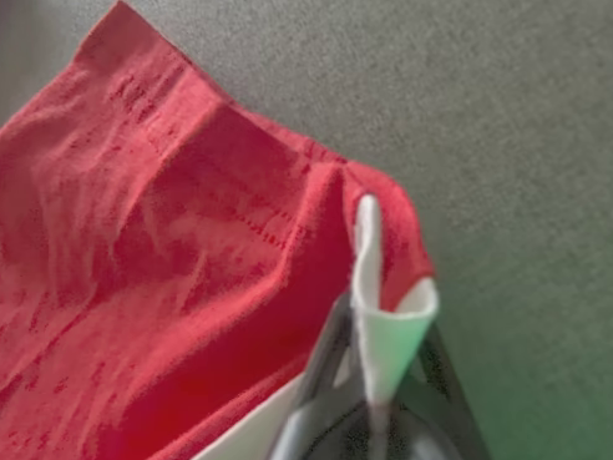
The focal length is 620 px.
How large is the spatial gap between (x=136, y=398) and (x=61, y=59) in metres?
0.138

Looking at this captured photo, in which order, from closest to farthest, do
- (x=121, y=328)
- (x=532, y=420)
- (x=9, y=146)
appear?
(x=532, y=420), (x=121, y=328), (x=9, y=146)

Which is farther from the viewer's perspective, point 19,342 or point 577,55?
point 19,342

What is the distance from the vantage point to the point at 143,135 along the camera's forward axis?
0.483 ft

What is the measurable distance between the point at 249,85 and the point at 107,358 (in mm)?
78

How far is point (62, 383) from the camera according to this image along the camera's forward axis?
0.477 ft

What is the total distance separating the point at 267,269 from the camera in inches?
4.84

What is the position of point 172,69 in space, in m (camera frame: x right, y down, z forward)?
(-0.032, -0.039, 0.151)

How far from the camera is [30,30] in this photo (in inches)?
9.16

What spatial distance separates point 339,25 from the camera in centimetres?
15.9

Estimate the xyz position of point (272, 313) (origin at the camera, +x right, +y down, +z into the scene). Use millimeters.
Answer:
(-6, 15, 117)

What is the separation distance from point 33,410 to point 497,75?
0.129 meters

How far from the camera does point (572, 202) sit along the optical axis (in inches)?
4.63

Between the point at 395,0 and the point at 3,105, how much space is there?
5.70 inches

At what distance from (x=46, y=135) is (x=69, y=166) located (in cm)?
1.4

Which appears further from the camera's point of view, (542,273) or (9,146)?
(9,146)

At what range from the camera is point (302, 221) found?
0.387ft

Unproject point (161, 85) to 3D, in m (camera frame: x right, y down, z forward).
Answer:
(-0.034, -0.035, 0.151)

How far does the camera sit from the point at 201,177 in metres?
0.136

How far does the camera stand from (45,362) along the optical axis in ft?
0.495

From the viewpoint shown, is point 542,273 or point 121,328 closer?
point 542,273

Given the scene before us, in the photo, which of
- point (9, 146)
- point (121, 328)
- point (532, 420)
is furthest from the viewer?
point (9, 146)

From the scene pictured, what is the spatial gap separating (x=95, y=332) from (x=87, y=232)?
0.023m
